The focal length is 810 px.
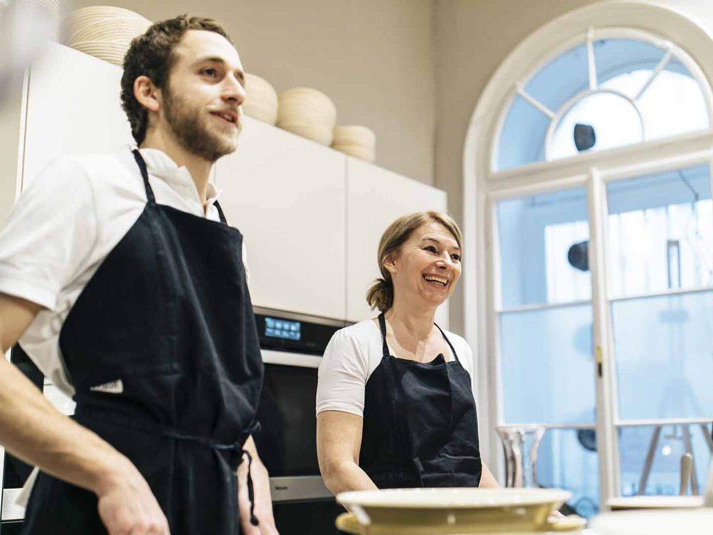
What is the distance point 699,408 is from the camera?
3.13 m

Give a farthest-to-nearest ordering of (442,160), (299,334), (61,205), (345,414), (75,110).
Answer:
1. (442,160)
2. (299,334)
3. (75,110)
4. (345,414)
5. (61,205)

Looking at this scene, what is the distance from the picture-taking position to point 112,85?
224 cm

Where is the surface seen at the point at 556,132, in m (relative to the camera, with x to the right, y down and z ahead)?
(0.92, -0.62, 3.73)

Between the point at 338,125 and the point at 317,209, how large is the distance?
0.78m

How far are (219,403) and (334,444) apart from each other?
673mm

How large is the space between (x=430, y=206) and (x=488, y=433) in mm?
1065

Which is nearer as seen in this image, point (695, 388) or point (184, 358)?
point (184, 358)

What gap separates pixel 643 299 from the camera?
334 cm

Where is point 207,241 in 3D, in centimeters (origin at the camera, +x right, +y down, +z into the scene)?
(-22, -4, 120)

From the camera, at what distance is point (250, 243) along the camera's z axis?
8.46ft

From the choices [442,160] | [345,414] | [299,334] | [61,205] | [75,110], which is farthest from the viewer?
[442,160]

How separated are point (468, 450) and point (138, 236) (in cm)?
106

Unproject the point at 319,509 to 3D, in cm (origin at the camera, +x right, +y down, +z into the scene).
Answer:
(-12, 78, 261)

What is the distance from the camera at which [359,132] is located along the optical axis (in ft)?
10.4

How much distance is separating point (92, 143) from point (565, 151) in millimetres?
2260

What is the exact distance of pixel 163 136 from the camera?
4.10ft

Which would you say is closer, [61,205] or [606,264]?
[61,205]

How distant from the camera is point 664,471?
3.17 meters

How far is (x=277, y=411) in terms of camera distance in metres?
2.56

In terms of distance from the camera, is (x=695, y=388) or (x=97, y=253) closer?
(x=97, y=253)

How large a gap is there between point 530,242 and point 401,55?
3.71 feet

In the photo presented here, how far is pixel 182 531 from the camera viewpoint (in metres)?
1.06
